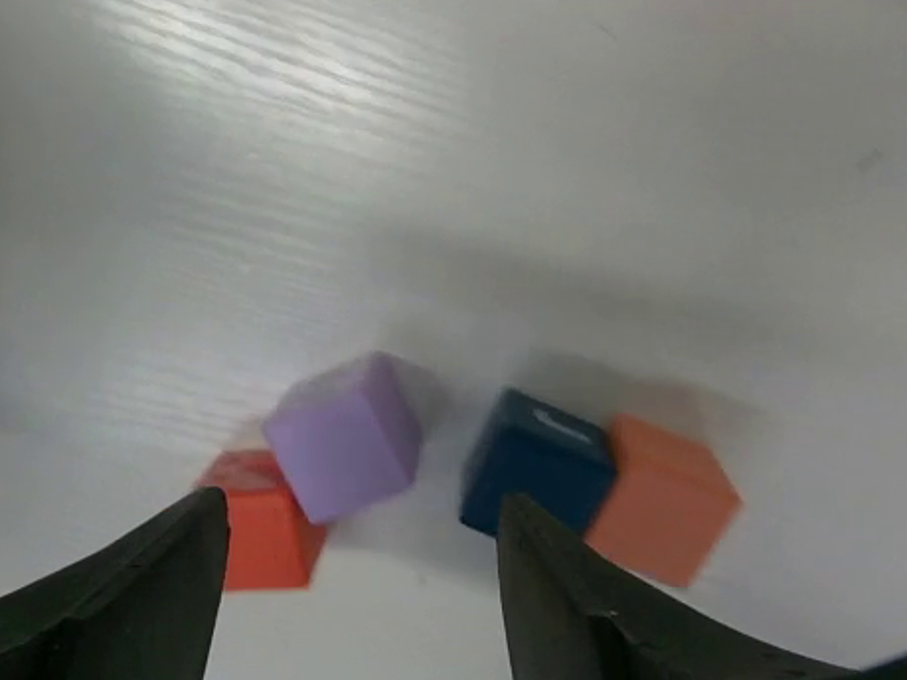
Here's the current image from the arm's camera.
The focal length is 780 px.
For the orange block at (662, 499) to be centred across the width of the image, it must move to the left.
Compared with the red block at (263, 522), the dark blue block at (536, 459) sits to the right in the photo.
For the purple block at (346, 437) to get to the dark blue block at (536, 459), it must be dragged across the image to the right.
